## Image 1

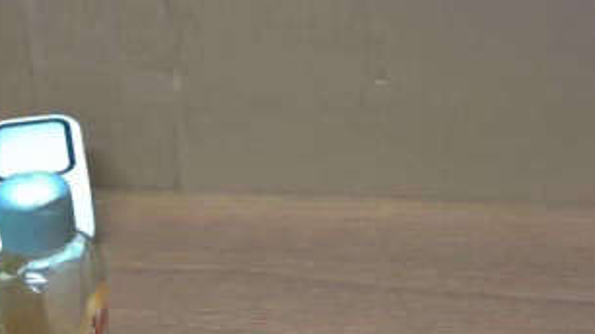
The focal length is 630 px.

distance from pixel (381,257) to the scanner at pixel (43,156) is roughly 30.0 cm
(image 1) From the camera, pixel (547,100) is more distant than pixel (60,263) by 34.9 cm.
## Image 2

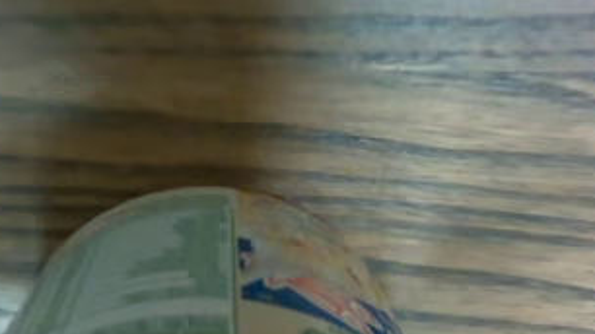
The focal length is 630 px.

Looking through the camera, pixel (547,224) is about 11.9 cm away.
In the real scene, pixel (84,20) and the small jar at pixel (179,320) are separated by 5.5 cm, point to point.
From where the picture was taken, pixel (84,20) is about 9.8 cm away.
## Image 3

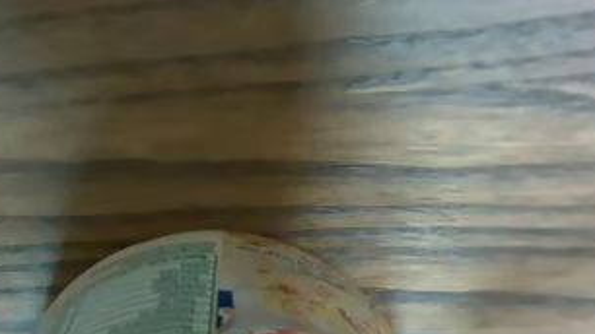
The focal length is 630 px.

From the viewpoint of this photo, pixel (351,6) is 9.7 cm away.
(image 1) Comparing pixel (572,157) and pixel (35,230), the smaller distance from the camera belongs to pixel (35,230).
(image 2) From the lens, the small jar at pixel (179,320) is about 6.7 cm away.
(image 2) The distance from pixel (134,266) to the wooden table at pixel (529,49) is 7.2 cm.
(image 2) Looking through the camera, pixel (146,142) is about 10.5 cm away.
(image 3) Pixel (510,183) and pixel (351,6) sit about 3.9 cm from each other.
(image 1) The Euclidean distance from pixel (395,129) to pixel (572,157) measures 15.8 cm.
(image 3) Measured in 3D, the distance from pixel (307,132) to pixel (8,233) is 5.3 cm.
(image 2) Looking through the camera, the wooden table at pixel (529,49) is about 10.9 cm away.
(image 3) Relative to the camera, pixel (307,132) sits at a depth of 10.2 cm.
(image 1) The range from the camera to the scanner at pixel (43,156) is 52.7 cm.
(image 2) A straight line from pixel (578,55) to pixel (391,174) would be 3.5 cm long.
